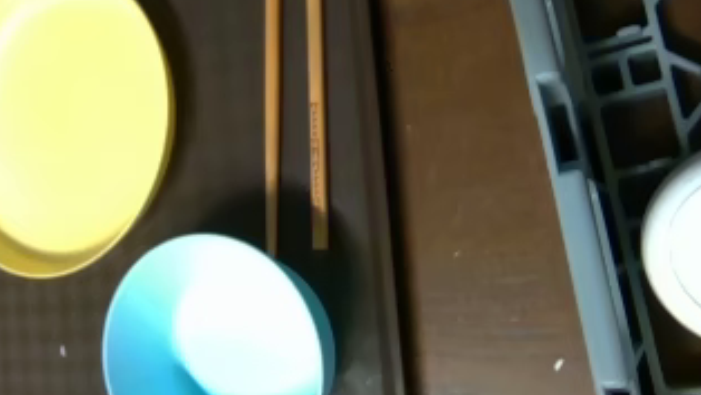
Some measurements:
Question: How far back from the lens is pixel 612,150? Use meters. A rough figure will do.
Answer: 0.31

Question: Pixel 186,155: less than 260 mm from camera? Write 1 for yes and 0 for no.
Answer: 0

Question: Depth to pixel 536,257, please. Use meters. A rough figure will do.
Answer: 0.33

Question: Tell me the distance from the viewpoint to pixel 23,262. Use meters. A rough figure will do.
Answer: 0.41

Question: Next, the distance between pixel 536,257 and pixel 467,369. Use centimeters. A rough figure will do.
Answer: 6

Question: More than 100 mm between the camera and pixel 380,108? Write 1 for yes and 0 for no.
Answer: 1

